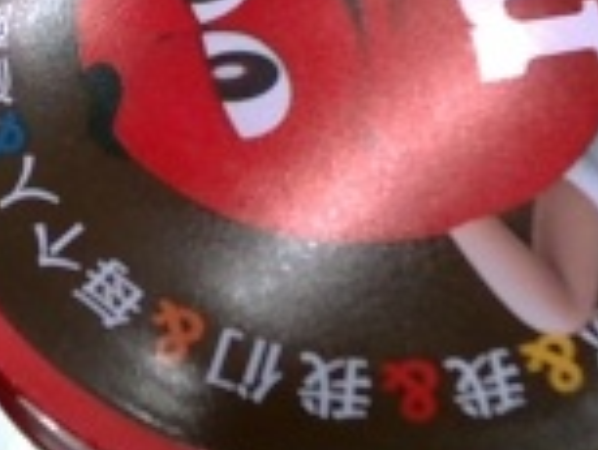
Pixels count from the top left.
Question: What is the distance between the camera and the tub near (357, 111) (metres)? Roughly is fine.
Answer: ~0.07 metres.

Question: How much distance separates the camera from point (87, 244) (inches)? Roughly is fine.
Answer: ~2 inches.

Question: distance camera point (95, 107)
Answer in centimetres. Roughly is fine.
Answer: ~6 centimetres.

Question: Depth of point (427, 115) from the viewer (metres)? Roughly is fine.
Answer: ~0.07 metres.

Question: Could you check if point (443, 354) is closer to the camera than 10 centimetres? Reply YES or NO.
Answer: YES.

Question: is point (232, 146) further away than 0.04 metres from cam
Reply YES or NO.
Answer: YES.

